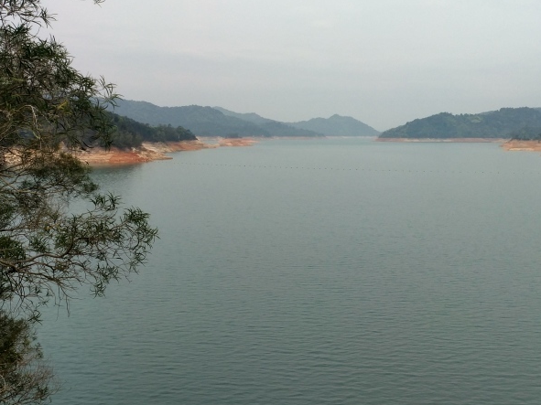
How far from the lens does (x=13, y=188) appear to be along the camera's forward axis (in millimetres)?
9083

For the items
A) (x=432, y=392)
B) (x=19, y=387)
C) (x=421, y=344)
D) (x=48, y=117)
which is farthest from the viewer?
(x=421, y=344)

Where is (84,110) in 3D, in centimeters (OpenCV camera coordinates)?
(-261, -130, 934)

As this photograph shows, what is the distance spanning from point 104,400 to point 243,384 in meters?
3.80

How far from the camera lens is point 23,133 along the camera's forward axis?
9.54 meters

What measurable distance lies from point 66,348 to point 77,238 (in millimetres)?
14275

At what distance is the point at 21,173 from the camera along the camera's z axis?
8985 mm

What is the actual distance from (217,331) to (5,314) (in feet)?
37.7

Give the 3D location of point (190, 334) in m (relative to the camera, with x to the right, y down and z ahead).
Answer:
(-2.77, 4.64, 23.05)

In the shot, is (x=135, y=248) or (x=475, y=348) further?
(x=475, y=348)

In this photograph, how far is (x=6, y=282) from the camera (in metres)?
10.7

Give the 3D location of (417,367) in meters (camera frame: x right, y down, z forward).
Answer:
(4.52, 5.07, 19.54)

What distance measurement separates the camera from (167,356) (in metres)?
21.1

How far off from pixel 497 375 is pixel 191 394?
9.00m

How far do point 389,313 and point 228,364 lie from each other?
300 inches

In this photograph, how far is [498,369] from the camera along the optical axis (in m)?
19.3

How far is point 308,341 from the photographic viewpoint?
21.9m

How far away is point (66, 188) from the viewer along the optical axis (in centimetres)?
985

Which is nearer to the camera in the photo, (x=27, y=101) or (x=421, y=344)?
(x=27, y=101)

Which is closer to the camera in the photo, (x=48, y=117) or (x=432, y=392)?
(x=48, y=117)

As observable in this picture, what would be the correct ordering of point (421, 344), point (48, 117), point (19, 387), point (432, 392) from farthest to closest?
point (421, 344)
point (432, 392)
point (19, 387)
point (48, 117)

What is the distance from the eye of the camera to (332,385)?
60.8 feet

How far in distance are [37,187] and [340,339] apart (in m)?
14.8
